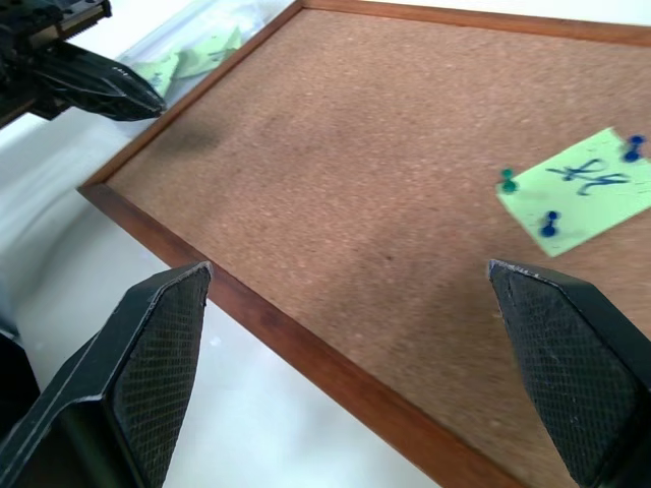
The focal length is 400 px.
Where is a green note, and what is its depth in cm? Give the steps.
Position in the image: (597, 190)
Endpoints: (520, 224), (644, 159)
Size in the image = sqrt((644 - 520)**2 + (224 - 159)**2) = 140 px
Physical size ~ 6.7 cm
Distance = focal length * physical size / size in the image = 400 * 6.7 / 140 = 19.1 cm
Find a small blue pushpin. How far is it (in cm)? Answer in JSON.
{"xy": [636, 141], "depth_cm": 20.1}
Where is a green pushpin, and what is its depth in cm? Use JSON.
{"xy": [510, 185], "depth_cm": 20.9}
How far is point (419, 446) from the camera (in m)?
0.156
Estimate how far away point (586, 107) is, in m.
0.224
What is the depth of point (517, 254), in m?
0.188
